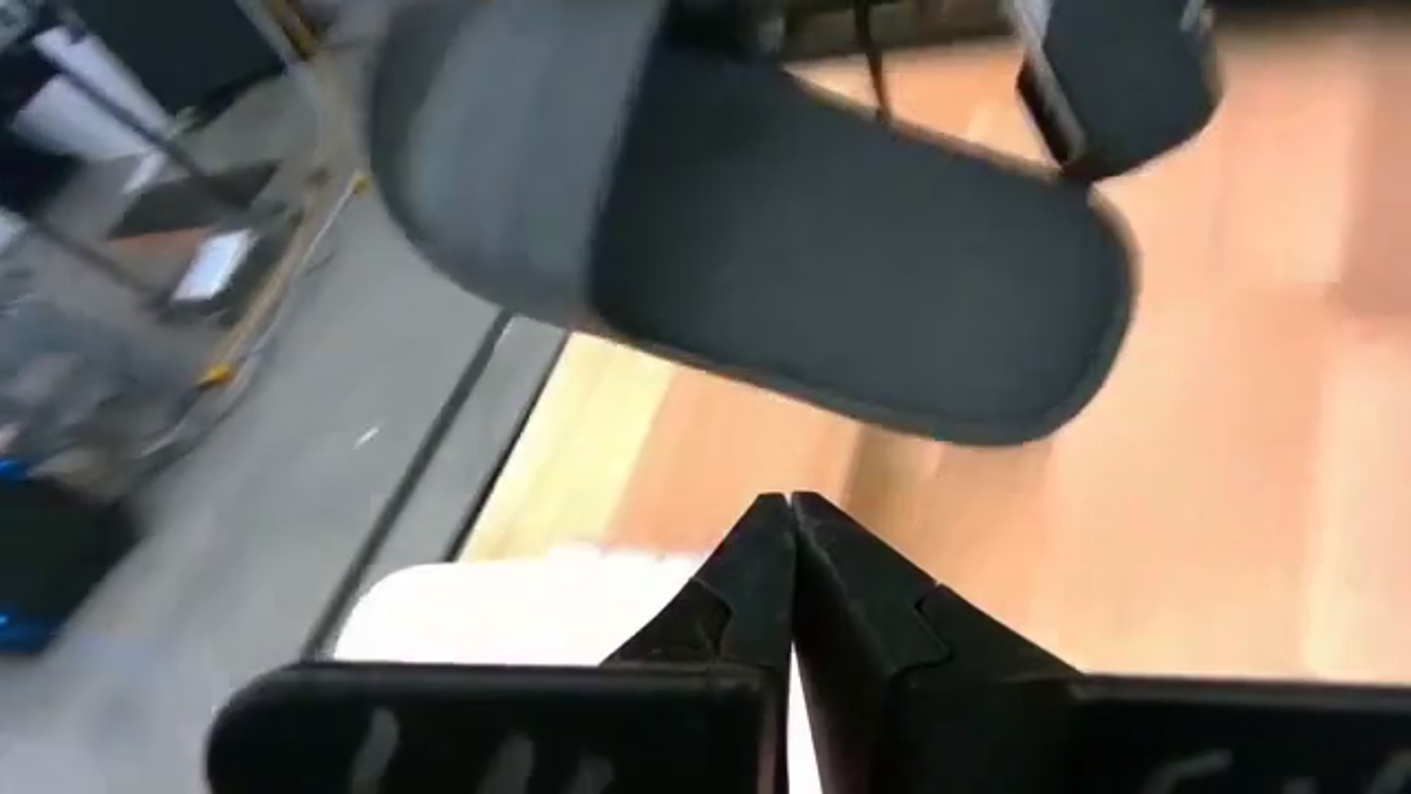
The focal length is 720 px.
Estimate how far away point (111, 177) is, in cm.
365.4
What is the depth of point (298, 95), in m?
4.07
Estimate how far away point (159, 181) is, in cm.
355.1
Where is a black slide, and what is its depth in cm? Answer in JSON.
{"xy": [556, 142], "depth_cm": 16.5}
